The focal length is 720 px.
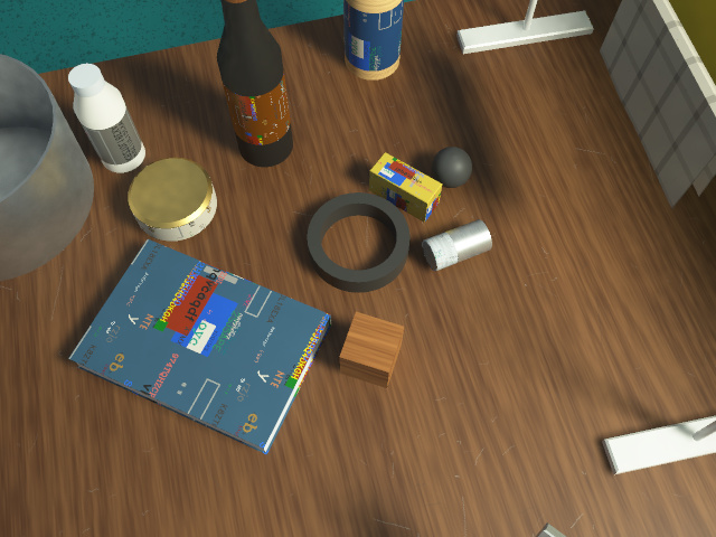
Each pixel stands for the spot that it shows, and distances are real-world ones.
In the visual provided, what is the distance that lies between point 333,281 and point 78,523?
1.016 feet

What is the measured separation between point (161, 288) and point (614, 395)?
1.431ft

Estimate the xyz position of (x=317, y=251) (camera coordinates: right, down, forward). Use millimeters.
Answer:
(-40, -17, 707)

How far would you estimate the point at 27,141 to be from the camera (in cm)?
79.1

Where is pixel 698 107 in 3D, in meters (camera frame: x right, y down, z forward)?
(0.253, -0.119, 0.535)

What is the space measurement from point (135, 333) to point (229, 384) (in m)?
0.10

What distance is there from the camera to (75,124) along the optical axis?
80.6cm

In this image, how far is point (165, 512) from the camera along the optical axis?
61.9 cm

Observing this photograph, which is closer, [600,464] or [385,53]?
[600,464]

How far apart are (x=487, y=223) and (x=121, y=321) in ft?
1.23

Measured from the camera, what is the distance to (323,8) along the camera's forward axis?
2131 mm

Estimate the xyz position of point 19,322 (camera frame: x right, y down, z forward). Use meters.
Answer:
(-0.328, 0.053, 0.699)

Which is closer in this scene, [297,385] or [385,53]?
[297,385]

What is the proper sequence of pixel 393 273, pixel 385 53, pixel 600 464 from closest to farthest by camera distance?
1. pixel 600 464
2. pixel 393 273
3. pixel 385 53

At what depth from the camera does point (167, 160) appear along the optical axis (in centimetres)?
74.2

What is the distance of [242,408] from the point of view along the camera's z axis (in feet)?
2.08

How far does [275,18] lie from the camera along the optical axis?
211.3 centimetres

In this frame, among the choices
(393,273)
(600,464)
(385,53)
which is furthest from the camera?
(385,53)

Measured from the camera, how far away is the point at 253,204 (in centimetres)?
75.9

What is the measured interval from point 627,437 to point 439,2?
55.8cm

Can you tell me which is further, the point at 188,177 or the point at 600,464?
the point at 188,177

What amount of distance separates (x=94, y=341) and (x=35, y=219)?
12.8 centimetres

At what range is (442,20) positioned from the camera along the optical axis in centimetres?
87.7
